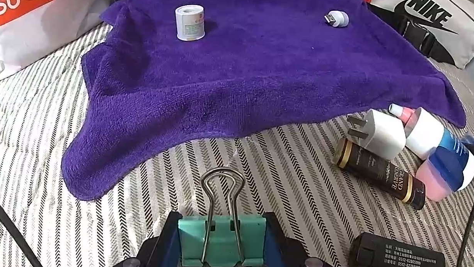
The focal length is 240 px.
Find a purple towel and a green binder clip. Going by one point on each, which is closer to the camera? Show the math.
Purple towel: pixel (269, 63), depth ≈ 19.8 cm
Green binder clip: pixel (217, 241), depth ≈ 10.8 cm
Depths: 10.8 < 19.8
Closer: green binder clip
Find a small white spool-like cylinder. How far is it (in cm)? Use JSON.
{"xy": [190, 16], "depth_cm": 19.8}
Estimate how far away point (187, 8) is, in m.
0.206
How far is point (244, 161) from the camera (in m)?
0.148
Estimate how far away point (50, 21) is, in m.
0.193
